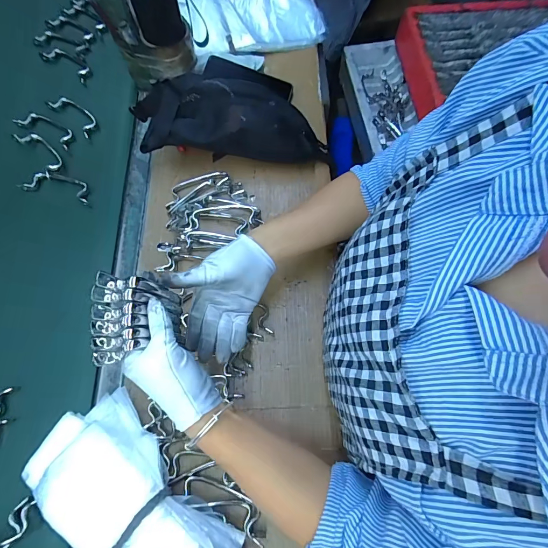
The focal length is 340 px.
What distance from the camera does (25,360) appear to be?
2.748ft

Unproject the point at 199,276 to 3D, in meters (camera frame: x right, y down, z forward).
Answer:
(-0.087, 0.003, 0.393)

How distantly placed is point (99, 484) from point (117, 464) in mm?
25

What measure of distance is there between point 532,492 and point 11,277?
97.4cm

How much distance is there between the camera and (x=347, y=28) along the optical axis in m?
0.939

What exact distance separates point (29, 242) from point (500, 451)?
3.060ft

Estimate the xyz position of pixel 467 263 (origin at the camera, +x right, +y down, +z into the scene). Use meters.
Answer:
(0.123, -0.007, 0.213)

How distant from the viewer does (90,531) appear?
0.361m

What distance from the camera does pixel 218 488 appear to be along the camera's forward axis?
16.63 inches

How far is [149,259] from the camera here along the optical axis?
53.9cm

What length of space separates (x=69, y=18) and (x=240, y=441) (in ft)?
2.999

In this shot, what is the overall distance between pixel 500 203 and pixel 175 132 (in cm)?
47.8

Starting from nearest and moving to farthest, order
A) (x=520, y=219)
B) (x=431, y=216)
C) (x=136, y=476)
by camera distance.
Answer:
(x=520, y=219) → (x=431, y=216) → (x=136, y=476)

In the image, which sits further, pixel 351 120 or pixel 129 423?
pixel 351 120

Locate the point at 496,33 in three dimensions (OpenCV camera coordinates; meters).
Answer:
(0.545, -0.590, 0.825)

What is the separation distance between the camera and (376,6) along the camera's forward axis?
1.022m

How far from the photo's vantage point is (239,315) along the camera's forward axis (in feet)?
1.391

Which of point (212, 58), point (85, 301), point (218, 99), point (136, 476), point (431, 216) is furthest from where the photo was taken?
point (85, 301)

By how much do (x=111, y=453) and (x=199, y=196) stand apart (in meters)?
0.386

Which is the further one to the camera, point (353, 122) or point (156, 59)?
point (353, 122)

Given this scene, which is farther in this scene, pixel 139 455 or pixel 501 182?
pixel 139 455

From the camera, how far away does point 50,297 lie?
2.774 feet

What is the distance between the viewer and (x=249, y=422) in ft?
1.176
